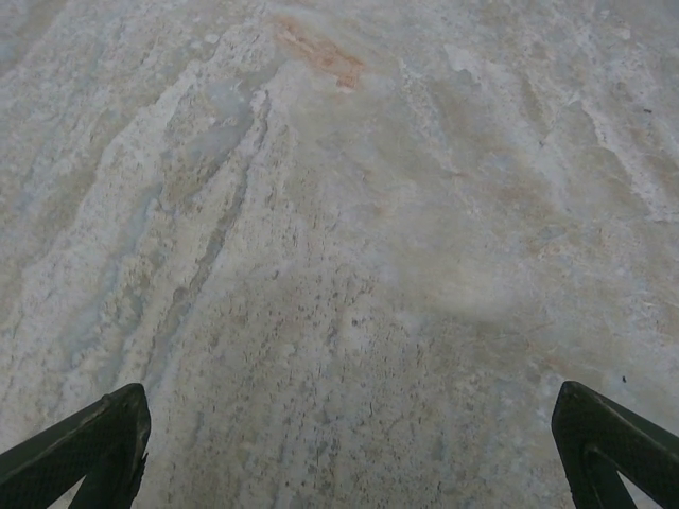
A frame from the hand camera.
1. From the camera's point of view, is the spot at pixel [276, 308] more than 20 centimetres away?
no
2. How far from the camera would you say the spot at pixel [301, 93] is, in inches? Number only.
6.7
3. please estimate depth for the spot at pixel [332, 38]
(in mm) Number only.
187
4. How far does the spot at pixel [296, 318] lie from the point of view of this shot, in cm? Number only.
13.0
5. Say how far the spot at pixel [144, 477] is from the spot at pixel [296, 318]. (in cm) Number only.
5.9
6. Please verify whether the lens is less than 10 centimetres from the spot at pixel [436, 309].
no
